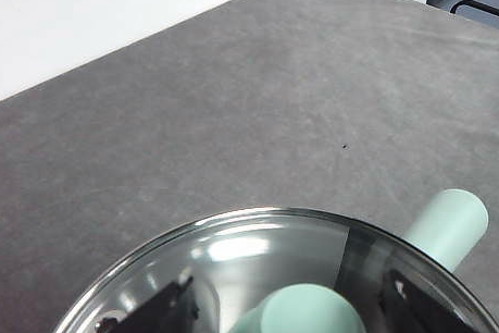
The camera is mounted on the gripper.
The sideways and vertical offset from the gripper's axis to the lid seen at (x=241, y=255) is 2 cm left and 4 cm down.
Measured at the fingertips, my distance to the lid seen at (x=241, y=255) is 9 cm.
